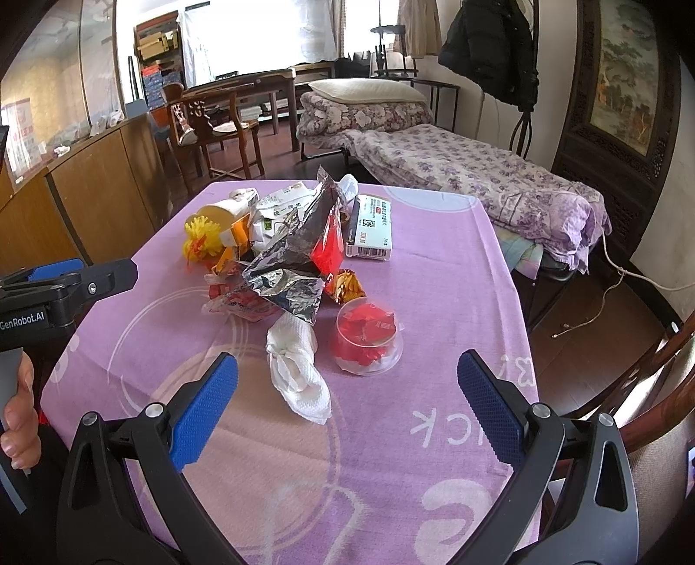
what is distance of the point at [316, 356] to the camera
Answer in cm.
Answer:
19.6 centimetres
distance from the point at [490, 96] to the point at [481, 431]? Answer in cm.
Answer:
180.7 centimetres
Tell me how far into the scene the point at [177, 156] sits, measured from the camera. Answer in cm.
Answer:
115.0 centimetres
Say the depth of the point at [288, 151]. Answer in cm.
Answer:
205.3 centimetres
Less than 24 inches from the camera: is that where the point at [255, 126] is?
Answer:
no
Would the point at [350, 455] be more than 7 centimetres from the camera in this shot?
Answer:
yes
